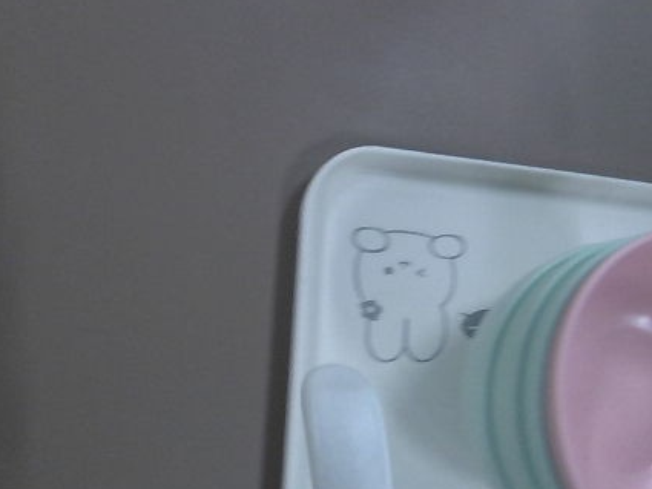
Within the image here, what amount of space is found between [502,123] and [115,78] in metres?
0.198

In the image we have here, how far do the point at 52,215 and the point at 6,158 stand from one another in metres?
0.030

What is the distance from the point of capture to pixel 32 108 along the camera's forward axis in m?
0.300

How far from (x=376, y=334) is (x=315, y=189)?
0.074m

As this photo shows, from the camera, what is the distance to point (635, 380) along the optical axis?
0.325 meters

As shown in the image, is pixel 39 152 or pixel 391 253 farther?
pixel 391 253

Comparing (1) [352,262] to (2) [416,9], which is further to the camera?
(2) [416,9]

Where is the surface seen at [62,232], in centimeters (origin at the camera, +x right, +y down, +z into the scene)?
(-11.0, -0.5, 29.6)

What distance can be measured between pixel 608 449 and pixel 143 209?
23.2 cm

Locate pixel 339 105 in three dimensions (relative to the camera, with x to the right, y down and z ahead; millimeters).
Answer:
(7, -68, 350)

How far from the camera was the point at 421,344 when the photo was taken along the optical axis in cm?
34.3

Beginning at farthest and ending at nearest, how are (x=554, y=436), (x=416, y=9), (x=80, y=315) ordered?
(x=416, y=9), (x=80, y=315), (x=554, y=436)

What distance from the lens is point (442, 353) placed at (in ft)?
1.135

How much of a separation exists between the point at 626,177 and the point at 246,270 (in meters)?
0.228

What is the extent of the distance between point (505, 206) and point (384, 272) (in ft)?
0.257

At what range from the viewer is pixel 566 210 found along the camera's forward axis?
1.262 ft

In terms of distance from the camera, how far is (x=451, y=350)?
34.8 centimetres

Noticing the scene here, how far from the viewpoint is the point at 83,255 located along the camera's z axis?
0.977 feet

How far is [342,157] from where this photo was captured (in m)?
0.335

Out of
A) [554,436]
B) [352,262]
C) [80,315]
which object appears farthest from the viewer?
[352,262]

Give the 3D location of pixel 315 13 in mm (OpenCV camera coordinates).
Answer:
(-5, -113, 353)

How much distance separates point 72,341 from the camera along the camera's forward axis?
291 mm
